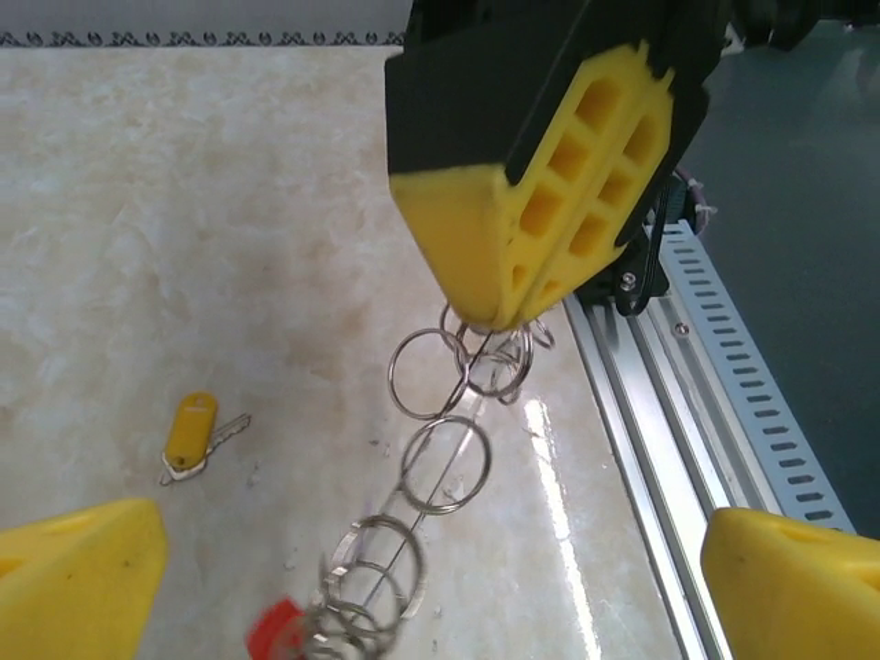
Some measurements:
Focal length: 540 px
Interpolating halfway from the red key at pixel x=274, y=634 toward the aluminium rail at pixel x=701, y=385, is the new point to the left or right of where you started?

Right.

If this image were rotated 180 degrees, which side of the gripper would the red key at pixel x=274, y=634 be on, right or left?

Right.

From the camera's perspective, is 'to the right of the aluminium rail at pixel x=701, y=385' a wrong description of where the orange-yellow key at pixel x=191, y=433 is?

Yes.

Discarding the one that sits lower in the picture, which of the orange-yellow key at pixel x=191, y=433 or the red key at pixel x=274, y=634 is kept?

The orange-yellow key.

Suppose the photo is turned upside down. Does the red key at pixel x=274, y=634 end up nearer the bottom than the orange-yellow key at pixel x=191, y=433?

No.

